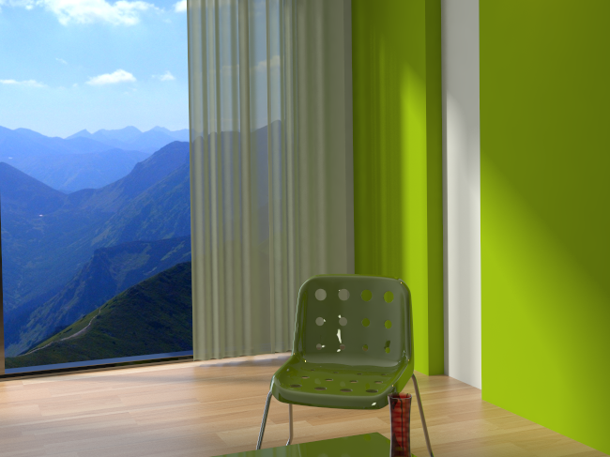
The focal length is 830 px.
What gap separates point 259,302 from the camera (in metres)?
5.13

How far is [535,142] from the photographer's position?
3.80 m

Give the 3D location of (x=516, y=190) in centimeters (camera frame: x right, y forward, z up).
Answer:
(99, 394, 18)

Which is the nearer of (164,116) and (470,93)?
(470,93)

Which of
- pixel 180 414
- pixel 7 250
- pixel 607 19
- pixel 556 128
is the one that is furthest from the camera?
pixel 7 250

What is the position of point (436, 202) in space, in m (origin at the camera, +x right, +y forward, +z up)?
(0.73, 4.69, 0.15)

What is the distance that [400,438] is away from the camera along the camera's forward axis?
1695 millimetres

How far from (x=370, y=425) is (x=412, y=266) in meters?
1.22

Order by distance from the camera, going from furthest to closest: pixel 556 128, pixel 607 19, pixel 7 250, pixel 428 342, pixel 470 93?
1. pixel 7 250
2. pixel 428 342
3. pixel 470 93
4. pixel 556 128
5. pixel 607 19

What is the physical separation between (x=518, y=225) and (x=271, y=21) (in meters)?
2.06

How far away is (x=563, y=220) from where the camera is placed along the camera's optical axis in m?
3.66

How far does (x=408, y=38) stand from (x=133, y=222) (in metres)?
6.90

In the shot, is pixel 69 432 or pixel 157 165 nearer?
pixel 69 432

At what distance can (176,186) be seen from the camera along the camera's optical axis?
1096 cm

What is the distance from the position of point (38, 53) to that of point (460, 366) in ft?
25.6

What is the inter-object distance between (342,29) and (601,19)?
208 cm

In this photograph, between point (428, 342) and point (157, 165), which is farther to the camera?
point (157, 165)

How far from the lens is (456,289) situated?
15.2ft

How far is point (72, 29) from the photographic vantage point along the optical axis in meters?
10.6

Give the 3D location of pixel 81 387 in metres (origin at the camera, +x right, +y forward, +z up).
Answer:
(-1.22, 4.53, -0.86)

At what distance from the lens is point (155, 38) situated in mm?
10772

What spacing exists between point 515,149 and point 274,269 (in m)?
1.83

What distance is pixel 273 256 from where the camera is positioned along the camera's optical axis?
5173 mm
